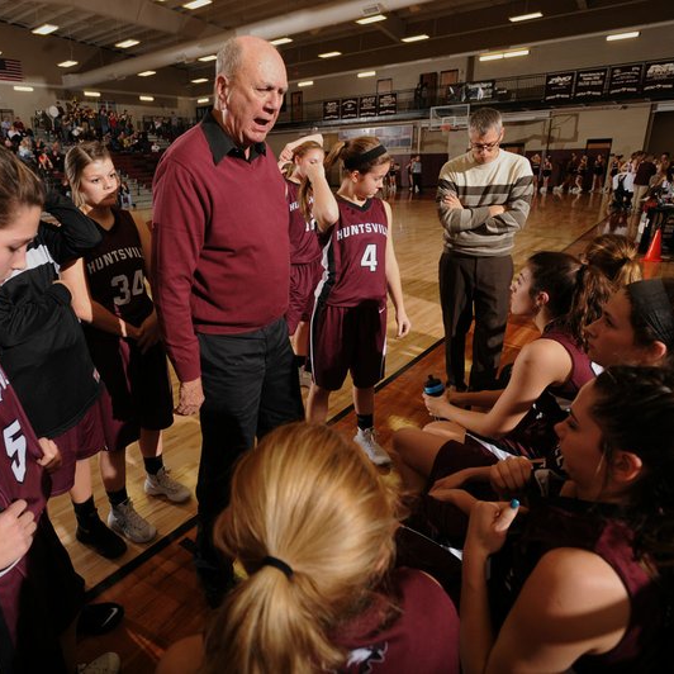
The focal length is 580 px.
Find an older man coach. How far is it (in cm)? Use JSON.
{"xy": [228, 280], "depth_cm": 173.8}
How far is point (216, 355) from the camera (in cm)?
180.0
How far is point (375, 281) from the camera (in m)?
2.60
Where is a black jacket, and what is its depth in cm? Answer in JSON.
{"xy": [44, 326], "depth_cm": 173.7}
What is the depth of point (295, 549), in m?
0.91
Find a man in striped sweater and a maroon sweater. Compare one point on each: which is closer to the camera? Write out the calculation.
Man in striped sweater: at (480, 247), depth: about 286.4 cm
Maroon sweater: at (216, 241), depth: about 168.4 cm
Comparison: 168.4 < 286.4
Closer: maroon sweater
